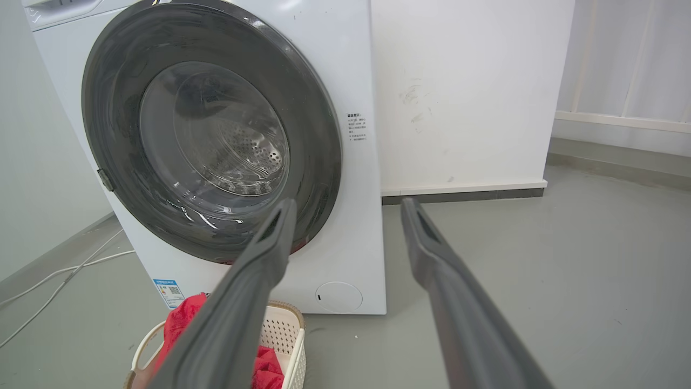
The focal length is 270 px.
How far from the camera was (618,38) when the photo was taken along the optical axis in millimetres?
1071

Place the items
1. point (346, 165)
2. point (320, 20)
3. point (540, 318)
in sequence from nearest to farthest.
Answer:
point (320, 20), point (346, 165), point (540, 318)

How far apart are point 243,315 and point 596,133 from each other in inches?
70.76

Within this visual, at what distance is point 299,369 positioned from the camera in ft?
1.569

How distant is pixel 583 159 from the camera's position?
1.210 metres

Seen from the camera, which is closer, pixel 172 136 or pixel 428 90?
pixel 172 136

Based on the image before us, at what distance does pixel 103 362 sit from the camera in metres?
0.651

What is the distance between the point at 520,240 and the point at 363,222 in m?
0.657

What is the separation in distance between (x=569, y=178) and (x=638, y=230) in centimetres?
40.7

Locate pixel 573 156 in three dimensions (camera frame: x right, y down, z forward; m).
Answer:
(1.098, -0.160, 1.240)

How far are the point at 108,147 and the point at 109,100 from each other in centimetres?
9.2

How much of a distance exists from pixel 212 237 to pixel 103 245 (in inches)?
40.64

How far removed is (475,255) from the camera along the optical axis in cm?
84.0

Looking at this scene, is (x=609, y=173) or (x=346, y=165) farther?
(x=609, y=173)

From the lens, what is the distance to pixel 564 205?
100.9 cm

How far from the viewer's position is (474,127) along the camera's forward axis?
0.997 m

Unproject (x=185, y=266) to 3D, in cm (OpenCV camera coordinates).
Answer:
(-38.9, 19.0, 65.7)

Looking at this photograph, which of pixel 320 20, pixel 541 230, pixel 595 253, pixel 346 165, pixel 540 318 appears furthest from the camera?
pixel 541 230

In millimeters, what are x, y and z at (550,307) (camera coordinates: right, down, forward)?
(517, 293, 644)

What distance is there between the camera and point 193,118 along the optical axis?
0.524 metres

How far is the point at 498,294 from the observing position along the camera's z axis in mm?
695

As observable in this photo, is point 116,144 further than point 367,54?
Yes

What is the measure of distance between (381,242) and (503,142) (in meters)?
0.756
